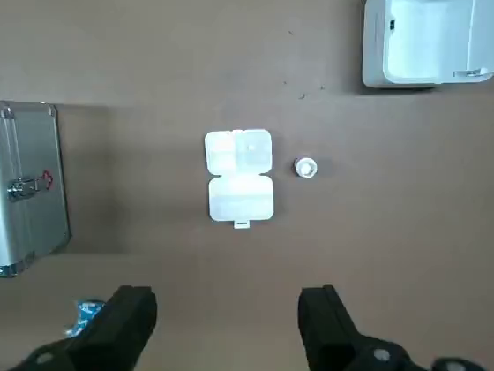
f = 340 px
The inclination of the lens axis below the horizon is 78 degrees.
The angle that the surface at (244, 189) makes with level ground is 3 degrees.
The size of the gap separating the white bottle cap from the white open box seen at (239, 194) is 1.5 inches.
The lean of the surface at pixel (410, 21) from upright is 89 degrees.
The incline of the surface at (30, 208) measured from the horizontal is 89 degrees.
